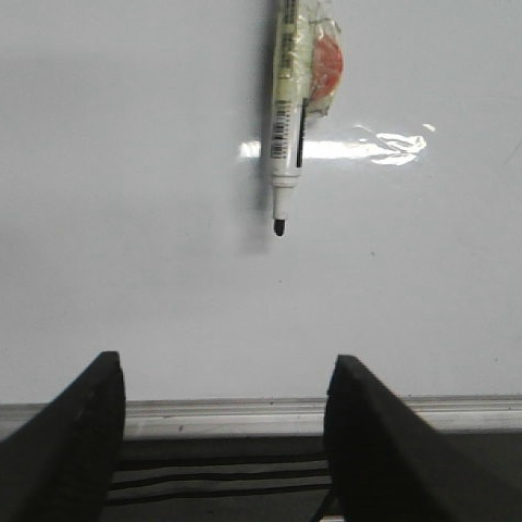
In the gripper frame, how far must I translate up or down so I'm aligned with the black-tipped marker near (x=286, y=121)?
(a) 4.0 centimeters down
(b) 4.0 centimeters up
b
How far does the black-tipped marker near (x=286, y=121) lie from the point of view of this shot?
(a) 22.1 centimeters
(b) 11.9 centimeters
a
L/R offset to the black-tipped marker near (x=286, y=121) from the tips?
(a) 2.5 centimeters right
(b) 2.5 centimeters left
a
